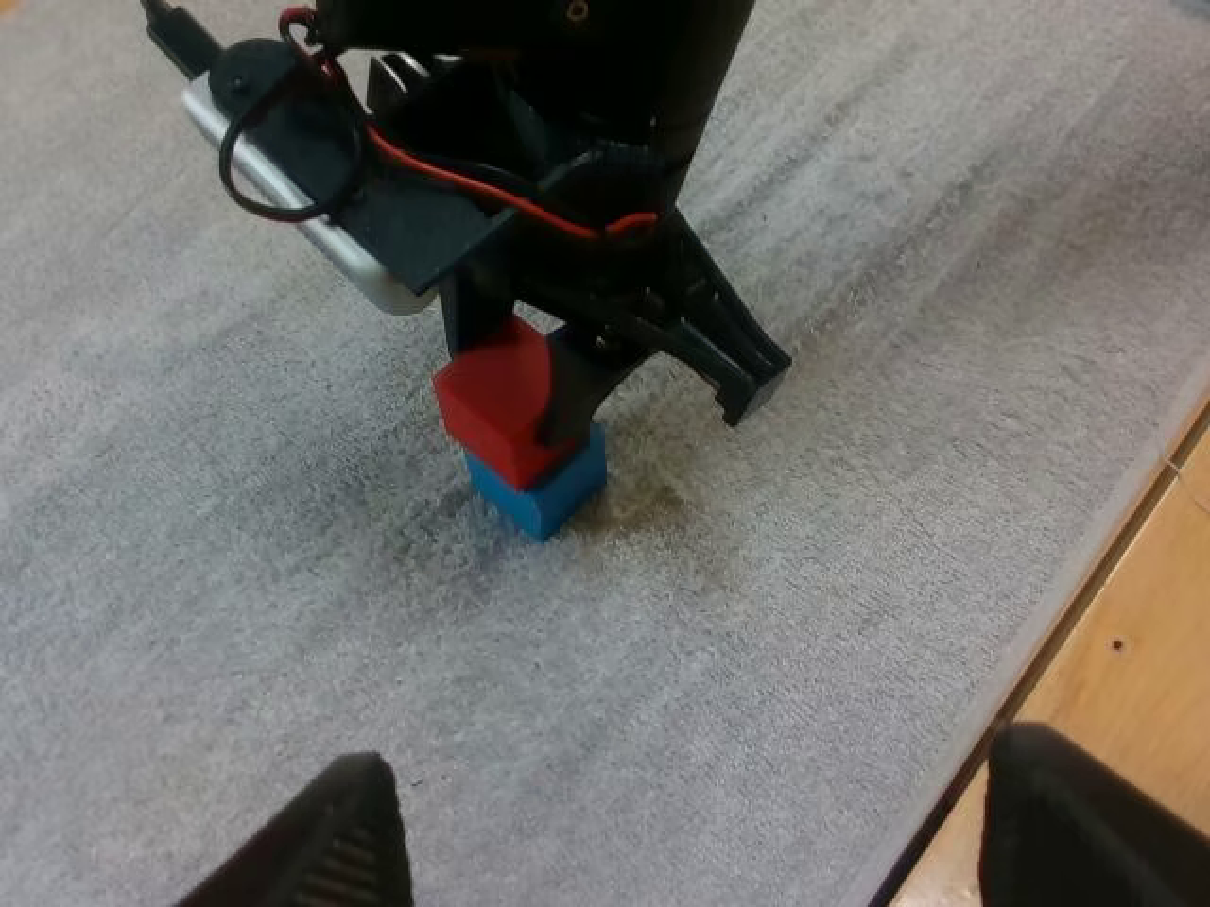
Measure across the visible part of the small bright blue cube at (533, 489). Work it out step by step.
Real span: about 4.7 cm
Edge pixels: (486, 500), (605, 474)
Span in pixels = sqrt((605 - 486)^2 + (500 - 474)^2) = 122 px
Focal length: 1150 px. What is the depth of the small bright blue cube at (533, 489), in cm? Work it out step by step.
Distance = focal length * real span / span in pixels = 1150 * 4.7 / 122 = 44.3 cm
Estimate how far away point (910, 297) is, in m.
0.496
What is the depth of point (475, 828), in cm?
39.3
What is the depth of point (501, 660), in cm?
42.4
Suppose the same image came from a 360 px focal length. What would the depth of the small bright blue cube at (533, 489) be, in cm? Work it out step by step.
Distance = focal length * real span / span in pixels = 360 * 4.7 / 122 = 13.9 cm
